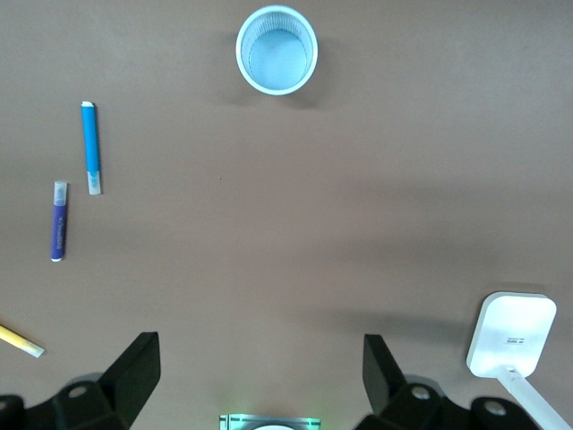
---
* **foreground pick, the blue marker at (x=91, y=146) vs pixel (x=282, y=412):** The blue marker at (x=91, y=146).
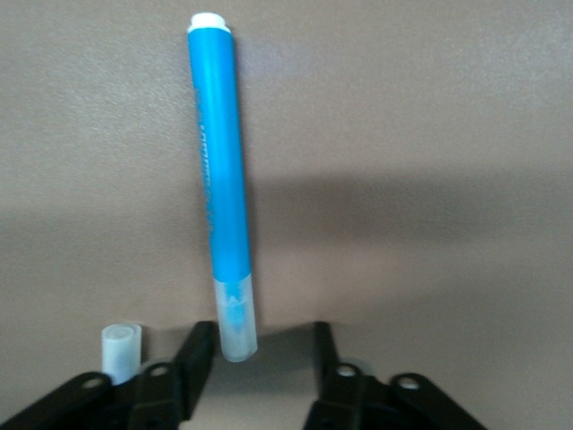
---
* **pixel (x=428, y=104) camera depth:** 13.5 cm.
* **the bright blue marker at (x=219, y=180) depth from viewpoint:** 12.8 cm.
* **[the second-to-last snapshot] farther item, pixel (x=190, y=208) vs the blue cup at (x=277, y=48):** Pixel (x=190, y=208).
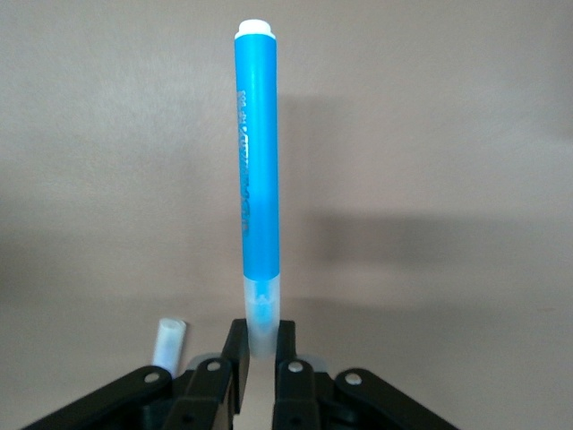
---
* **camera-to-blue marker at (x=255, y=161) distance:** 12.3 cm.
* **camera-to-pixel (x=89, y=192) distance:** 20.8 cm.
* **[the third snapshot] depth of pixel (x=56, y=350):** 22.3 cm.
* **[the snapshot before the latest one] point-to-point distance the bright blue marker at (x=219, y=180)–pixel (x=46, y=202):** 7.5 cm.
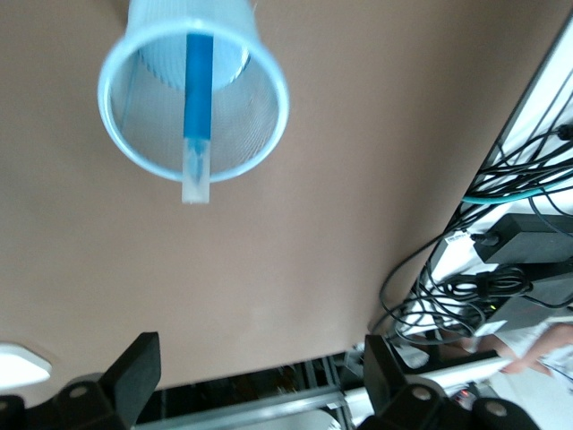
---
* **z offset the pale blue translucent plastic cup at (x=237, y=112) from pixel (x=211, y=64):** 3.7 cm.
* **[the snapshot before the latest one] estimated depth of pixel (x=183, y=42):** 19.6 cm.
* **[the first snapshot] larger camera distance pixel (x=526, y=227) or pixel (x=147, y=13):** Pixel (x=526, y=227).
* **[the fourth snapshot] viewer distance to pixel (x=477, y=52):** 28.2 cm.
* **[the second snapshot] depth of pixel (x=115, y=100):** 13.3 cm.
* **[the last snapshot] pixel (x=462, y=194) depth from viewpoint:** 42.9 cm.
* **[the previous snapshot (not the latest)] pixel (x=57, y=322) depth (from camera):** 22.0 cm.
